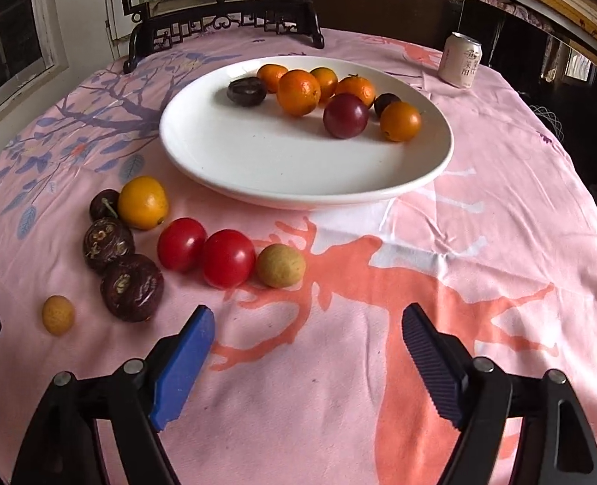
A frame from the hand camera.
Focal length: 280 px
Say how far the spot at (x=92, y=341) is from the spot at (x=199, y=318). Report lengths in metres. around 0.093 metres
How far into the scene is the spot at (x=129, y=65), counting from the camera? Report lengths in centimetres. around 39.0 centimetres
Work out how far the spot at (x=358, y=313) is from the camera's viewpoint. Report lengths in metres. around 0.148 metres
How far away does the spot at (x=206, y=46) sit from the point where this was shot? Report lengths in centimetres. around 43.2 centimetres
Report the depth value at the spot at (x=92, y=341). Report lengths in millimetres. around 129 millimetres
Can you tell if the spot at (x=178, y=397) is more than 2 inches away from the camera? yes
